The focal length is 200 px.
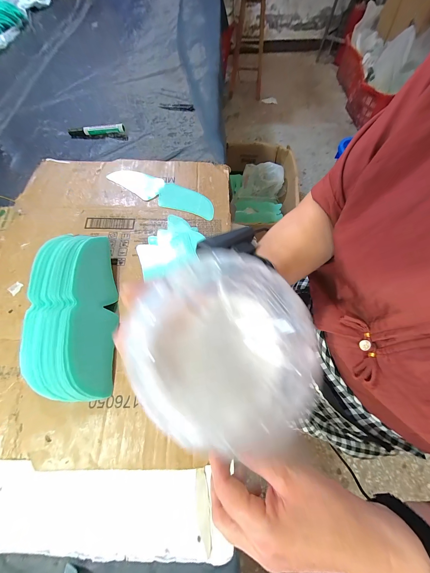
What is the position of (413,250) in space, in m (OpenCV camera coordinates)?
(0.144, -0.026, 0.145)

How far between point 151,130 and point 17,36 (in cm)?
92.1

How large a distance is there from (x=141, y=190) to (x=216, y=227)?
173mm

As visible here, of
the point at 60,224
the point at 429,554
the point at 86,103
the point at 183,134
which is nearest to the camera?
the point at 429,554

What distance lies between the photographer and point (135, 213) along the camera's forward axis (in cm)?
38.0

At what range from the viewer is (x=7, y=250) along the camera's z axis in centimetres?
35.2

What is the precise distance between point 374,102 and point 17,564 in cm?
222.9

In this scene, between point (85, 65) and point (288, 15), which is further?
point (288, 15)

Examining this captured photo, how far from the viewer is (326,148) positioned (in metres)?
1.445

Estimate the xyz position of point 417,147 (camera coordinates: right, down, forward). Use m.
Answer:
(0.146, -0.100, 0.144)

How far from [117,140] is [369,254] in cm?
58.7

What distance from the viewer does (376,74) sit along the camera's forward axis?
4.172 ft

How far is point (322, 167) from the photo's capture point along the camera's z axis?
141.7cm

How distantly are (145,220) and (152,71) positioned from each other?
60.4 centimetres

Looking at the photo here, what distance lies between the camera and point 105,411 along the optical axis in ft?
0.844

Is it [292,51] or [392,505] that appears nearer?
[392,505]

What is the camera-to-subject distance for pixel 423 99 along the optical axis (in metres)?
0.136

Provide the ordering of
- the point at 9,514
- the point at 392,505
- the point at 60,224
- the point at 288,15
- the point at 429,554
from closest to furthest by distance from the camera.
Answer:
1. the point at 429,554
2. the point at 392,505
3. the point at 9,514
4. the point at 60,224
5. the point at 288,15

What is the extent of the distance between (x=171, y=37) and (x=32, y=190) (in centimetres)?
78.1

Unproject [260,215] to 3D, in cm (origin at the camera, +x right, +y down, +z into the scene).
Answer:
(22.4, -34.9, 98.5)

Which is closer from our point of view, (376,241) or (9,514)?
(376,241)

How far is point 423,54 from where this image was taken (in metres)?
1.155

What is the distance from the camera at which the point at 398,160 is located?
0.153 metres
